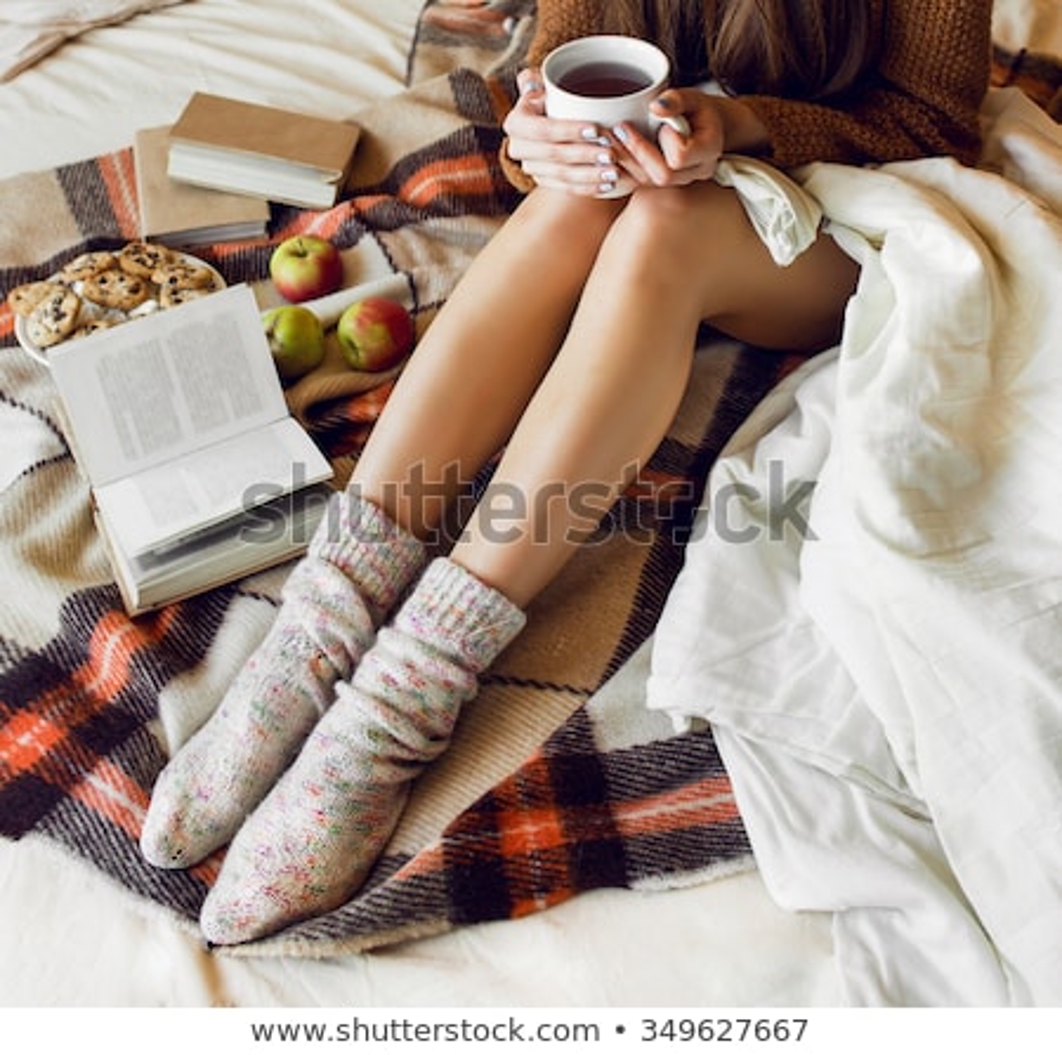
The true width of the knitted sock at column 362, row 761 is 8 centimeters.
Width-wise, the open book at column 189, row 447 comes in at 19 centimeters.
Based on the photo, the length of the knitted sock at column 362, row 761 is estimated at 34 centimeters.
